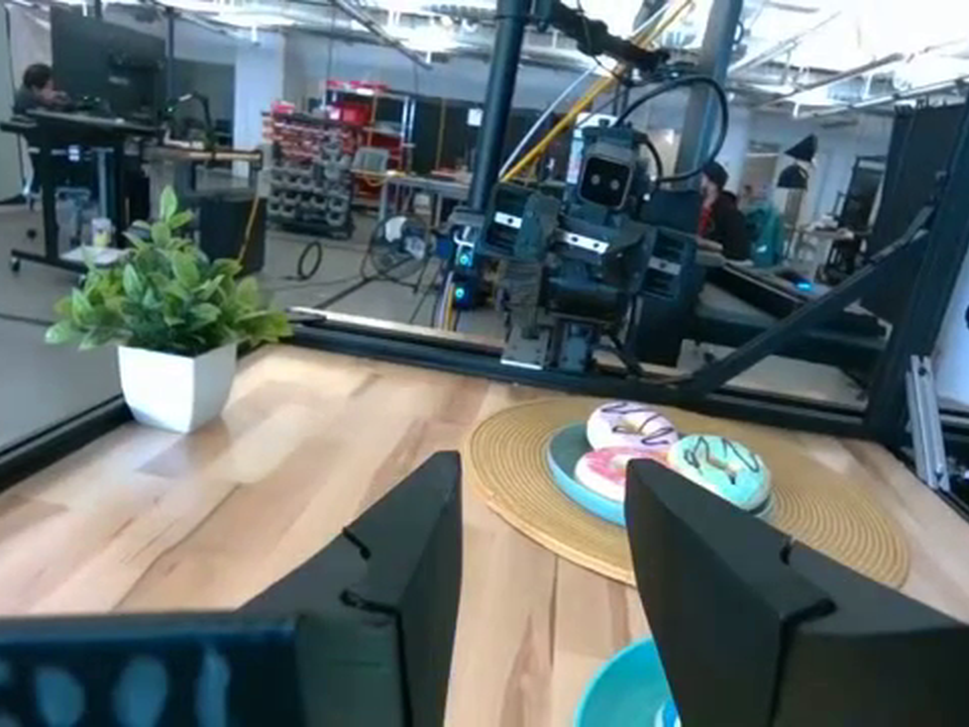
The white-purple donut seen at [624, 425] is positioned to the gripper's right.
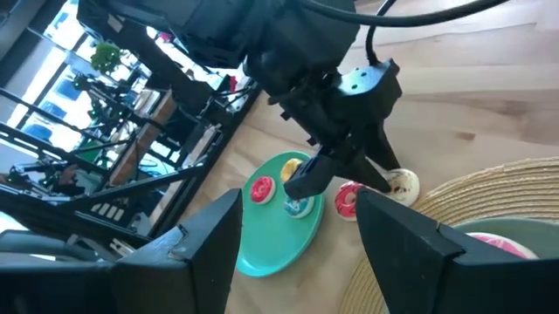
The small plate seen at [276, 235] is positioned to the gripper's left.
